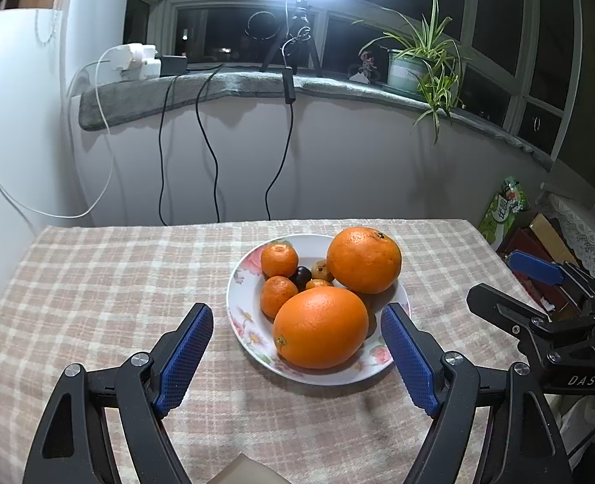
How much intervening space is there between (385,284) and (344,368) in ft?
0.273

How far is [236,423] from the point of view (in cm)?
16.0

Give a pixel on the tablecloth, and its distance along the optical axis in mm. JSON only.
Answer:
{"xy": [91, 276], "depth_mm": 240}

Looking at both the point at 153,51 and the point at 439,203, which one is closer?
the point at 153,51

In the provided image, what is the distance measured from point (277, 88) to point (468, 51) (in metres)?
1.461

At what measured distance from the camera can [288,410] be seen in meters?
0.175

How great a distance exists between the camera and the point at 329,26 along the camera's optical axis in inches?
34.03

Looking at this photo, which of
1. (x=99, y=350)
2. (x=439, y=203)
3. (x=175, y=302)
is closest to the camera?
(x=99, y=350)

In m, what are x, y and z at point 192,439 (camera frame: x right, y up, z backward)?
(-0.079, -0.150, -0.142)

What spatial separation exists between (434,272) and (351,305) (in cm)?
20.9

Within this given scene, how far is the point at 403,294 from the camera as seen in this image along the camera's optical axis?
247 mm

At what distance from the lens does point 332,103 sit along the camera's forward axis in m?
0.439

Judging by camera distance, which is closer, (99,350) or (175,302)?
(99,350)

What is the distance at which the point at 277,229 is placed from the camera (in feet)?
1.177

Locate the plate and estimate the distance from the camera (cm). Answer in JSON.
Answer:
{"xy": [234, 306], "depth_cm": 21.5}

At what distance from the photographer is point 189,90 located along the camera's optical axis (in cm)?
36.3

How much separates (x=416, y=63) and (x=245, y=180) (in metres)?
0.475

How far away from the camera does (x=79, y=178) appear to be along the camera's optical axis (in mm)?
400

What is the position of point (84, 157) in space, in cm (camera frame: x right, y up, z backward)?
(-44.0, 17.2, -37.7)
